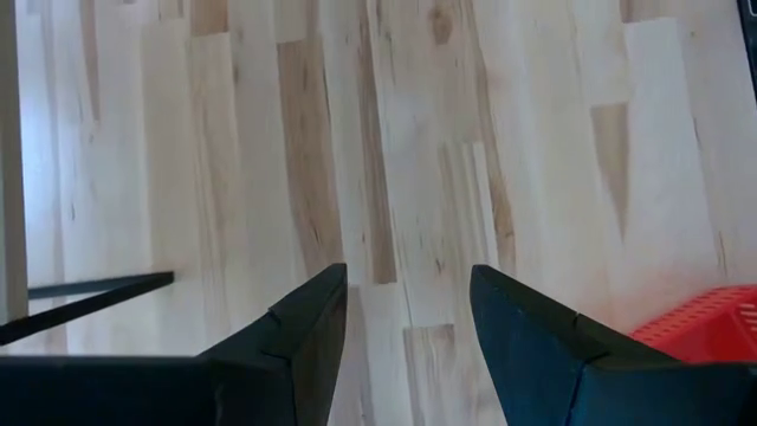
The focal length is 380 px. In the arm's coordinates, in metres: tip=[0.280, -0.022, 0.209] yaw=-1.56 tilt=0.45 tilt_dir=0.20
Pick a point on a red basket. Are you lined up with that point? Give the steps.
Red basket: at (705, 331)
Going straight down, the gripper lands at: (418, 263)
Offset right in the image: about 0.230 m
Offset up in the image: about -0.054 m
Image right, in the arm's axes = (cos(yaw), sin(yaw)) = (cos(-1.56), sin(-1.56)) = (0.011, -1.000)
Image up, in the arm's axes = (-sin(yaw), cos(yaw)) = (1.000, 0.011)
Move = offset right * image right + offset up * image up = 0.230 * (0.011, -1.000) + (-0.054) * (1.000, 0.011) = (-0.051, -0.231) m
Goal = tip + move = (0.280, -0.022) + (-0.051, -0.231) = (0.229, -0.253) m
Length of the move = sqrt((-0.051)^2 + (-0.231)^2) = 0.237 m
Lined up (within 0.02 m)? 0.237 >= 0.02, so no
